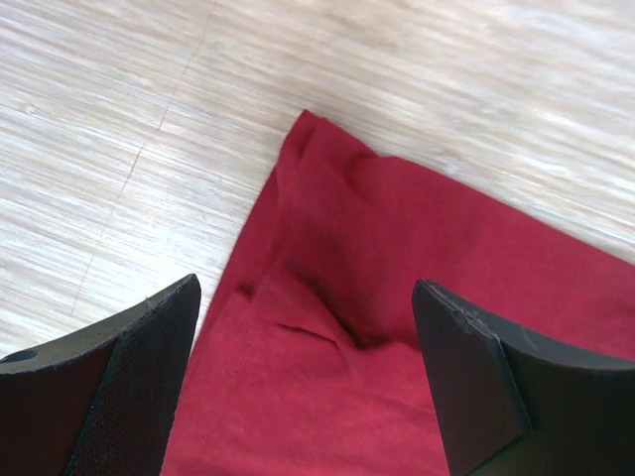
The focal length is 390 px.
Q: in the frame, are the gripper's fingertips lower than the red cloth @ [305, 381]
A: No.
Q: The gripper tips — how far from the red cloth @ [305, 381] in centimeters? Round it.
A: 8 centimeters.
